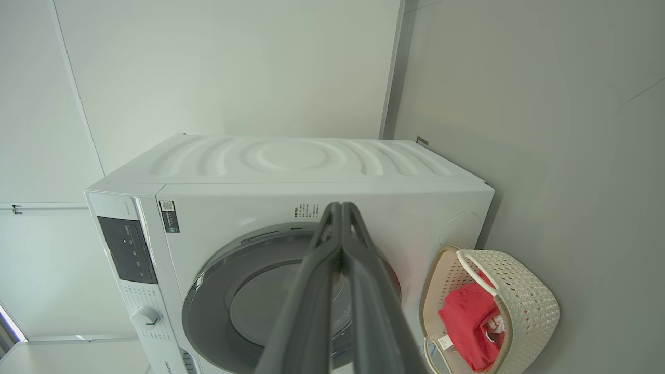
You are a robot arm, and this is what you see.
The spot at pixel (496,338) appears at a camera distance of 42.8 centimetres.
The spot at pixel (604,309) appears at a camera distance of 31.5 centimetres.
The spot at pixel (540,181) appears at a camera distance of 40.2 centimetres.
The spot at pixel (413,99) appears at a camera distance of 82.4 centimetres.
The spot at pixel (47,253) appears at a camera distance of 93.1 centimetres.
